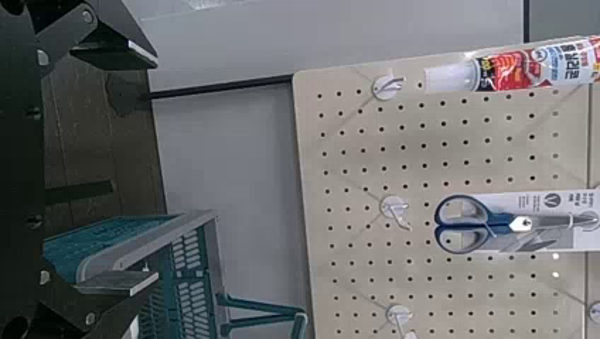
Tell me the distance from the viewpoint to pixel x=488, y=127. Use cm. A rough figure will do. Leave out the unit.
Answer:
43
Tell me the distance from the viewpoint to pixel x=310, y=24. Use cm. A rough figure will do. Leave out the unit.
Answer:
48
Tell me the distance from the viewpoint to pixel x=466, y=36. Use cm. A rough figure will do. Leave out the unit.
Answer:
45
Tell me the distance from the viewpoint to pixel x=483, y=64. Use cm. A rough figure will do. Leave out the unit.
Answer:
33
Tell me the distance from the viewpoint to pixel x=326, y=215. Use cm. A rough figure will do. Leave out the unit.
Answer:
48
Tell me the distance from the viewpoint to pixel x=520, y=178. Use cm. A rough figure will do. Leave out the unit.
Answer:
43
